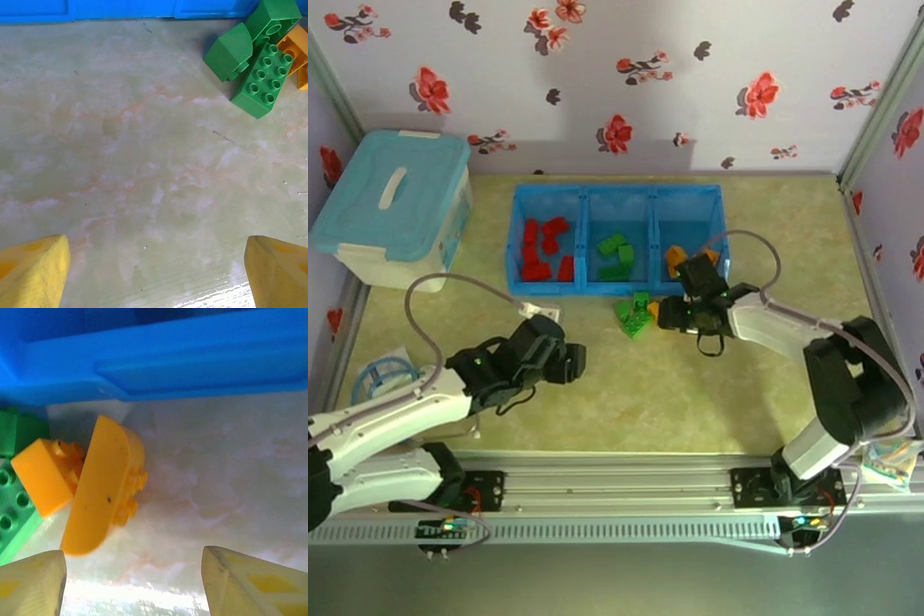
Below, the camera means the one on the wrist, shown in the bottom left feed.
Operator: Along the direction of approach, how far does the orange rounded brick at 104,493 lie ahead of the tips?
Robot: about 2.0 centimetres
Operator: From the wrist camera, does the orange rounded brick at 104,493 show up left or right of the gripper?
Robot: left
